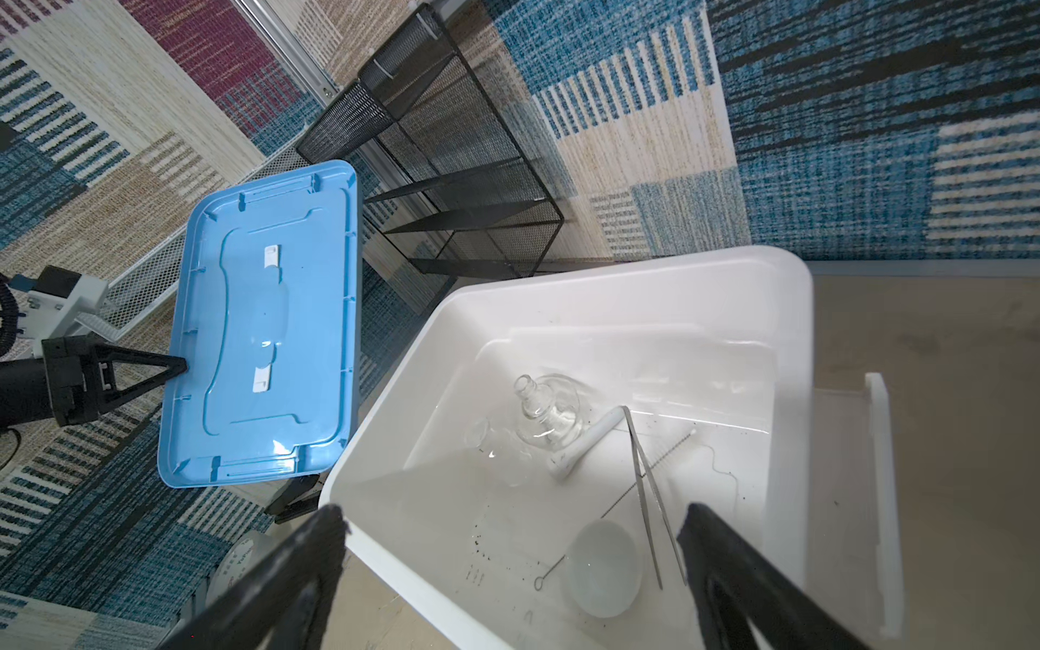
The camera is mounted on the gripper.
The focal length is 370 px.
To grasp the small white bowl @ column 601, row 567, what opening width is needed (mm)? 66
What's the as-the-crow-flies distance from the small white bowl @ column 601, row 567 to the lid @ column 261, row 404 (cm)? 37.6
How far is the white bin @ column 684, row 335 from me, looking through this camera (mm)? 288
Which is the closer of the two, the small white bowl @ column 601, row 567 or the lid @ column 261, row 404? small white bowl
